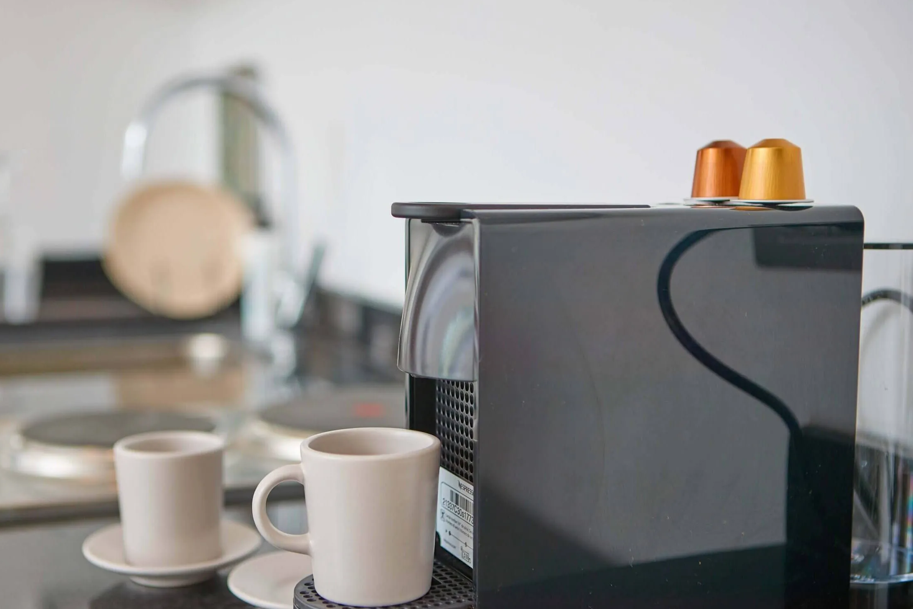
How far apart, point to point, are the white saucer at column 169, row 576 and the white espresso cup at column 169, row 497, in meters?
0.04
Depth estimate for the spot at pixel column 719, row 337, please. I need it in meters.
0.71
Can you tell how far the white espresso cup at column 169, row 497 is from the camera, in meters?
0.81
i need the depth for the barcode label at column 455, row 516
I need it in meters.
0.72
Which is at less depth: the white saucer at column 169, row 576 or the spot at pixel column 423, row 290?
spot at pixel column 423, row 290
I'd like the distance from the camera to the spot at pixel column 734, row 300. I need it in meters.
0.72
